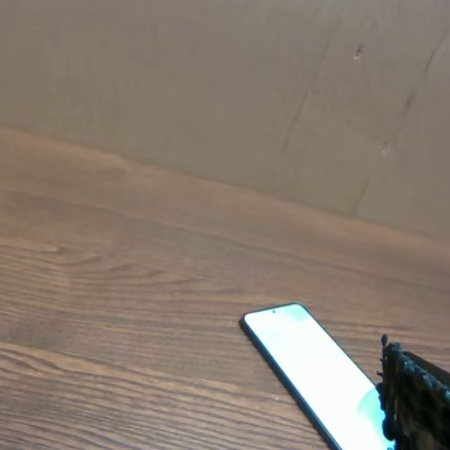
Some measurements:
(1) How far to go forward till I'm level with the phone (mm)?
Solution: 160 millimeters
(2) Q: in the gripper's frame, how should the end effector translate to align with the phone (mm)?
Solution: right by 114 millimeters, down by 189 millimeters
